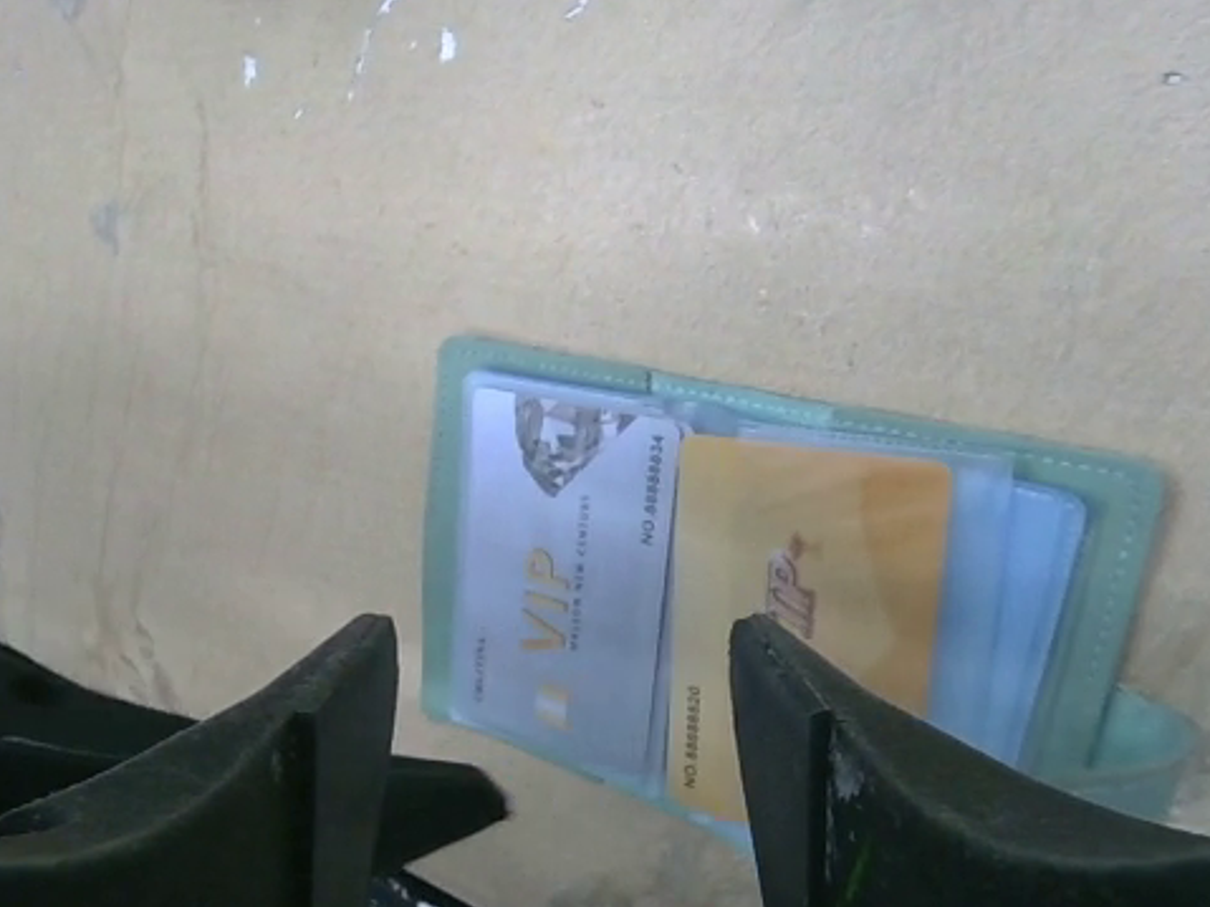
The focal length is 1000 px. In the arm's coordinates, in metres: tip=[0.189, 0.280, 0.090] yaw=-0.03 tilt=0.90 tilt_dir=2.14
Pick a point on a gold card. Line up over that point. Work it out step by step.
Gold card: at (809, 536)
Where the gripper would land: (774, 551)
Gap right in the picture ~ 0.008 m
Gap up in the picture ~ 0.004 m
Picture right, in the arm's axes = (cos(yaw), sin(yaw)) = (cos(-0.03), sin(-0.03)) = (1.000, -0.030)
Picture up, in the arm's axes = (-sin(yaw), cos(yaw)) = (0.030, 1.000)
Move = gap right * picture right + gap up * picture up = 0.008 * (1.000, -0.030) + 0.004 * (0.030, 1.000) = (0.008, 0.004) m
Target = tip + move = (0.189, 0.280) + (0.008, 0.004) = (0.197, 0.284) m
Length of the move = sqrt(0.008**2 + 0.004**2) = 0.009 m
Already lined up (within 0.02 m)? 0.009 < 0.02, so yes
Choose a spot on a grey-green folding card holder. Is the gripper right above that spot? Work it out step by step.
Grey-green folding card holder: at (1112, 746)
Where the gripper would land: (774, 551)
Gap right in the picture ~ 0.067 m
Gap up in the picture ~ -0.029 m
Picture right, in the arm's axes = (cos(yaw), sin(yaw)) = (cos(-0.03), sin(-0.03)) = (1.000, -0.030)
Picture up, in the arm's axes = (-sin(yaw), cos(yaw)) = (0.030, 1.000)
Move = gap right * picture right + gap up * picture up = 0.067 * (1.000, -0.030) + (-0.029) * (0.030, 1.000) = (0.066, -0.031) m
Target = tip + move = (0.189, 0.280) + (0.066, -0.031) = (0.255, 0.249) m
Length of the move = sqrt(0.066**2 + (-0.031)**2) = 0.073 m
Lined up (within 0.02 m)? 0.073 >= 0.02, so no
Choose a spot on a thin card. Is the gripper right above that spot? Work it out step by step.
Thin card: at (572, 478)
Where the gripper would land: (774, 551)
Gap right in the picture ~ -0.048 m
Gap up in the picture ~ 0.013 m
Picture right, in the arm's axes = (cos(yaw), sin(yaw)) = (cos(-0.03), sin(-0.03)) = (1.000, -0.030)
Picture up, in the arm's axes = (-sin(yaw), cos(yaw)) = (0.030, 1.000)
Move = gap right * picture right + gap up * picture up = -0.048 * (1.000, -0.030) + 0.013 * (0.030, 1.000) = (-0.048, 0.014) m
Target = tip + move = (0.189, 0.280) + (-0.048, 0.014) = (0.141, 0.294) m
Length of the move = sqrt((-0.048)**2 + 0.014**2) = 0.050 m
Lined up (within 0.02 m)? 0.050 >= 0.02, so no
